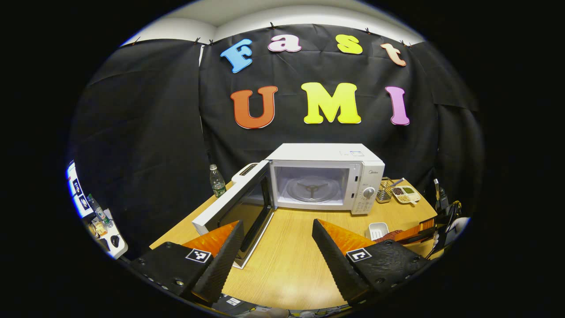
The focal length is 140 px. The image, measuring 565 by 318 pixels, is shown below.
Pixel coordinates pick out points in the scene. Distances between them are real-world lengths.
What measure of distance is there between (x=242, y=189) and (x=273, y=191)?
246 millimetres

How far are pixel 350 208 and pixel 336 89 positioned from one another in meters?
0.772

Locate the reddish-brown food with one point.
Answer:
[390, 235]

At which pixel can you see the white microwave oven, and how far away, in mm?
(326, 176), 704 mm

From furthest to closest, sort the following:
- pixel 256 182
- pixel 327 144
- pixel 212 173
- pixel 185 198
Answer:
pixel 185 198, pixel 327 144, pixel 212 173, pixel 256 182

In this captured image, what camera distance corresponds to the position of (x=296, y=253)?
0.347 metres

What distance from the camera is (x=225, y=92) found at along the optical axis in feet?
2.712

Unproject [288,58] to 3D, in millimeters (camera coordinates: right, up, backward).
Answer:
(41, 789, -710)

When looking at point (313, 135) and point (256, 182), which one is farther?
point (313, 135)

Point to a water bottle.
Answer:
[216, 181]

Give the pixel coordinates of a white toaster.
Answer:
[247, 170]

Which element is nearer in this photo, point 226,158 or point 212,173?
point 212,173

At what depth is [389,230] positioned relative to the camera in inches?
13.72

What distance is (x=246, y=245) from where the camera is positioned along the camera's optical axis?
12.86 inches

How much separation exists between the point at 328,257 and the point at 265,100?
36.01 inches

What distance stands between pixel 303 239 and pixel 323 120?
2.404 ft

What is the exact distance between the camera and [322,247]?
0.107m

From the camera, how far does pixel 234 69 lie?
77.4cm

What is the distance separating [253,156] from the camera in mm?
930

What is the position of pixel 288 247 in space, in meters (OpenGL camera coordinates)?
(0.022, -0.312, -0.373)

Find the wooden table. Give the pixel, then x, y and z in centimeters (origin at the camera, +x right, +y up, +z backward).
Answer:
[291,265], at (2.7, -33.9, -30.1)

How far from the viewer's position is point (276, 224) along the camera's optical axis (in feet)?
1.605
